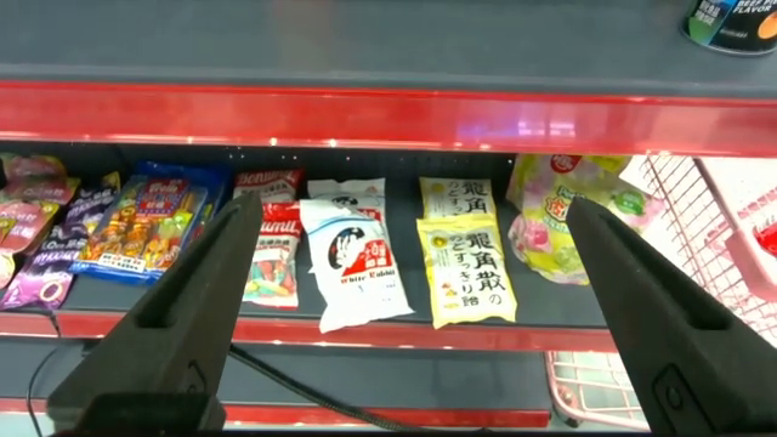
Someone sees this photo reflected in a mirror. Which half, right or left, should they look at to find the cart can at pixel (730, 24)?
Left.

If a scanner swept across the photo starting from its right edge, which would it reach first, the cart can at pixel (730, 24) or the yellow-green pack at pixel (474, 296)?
The cart can.

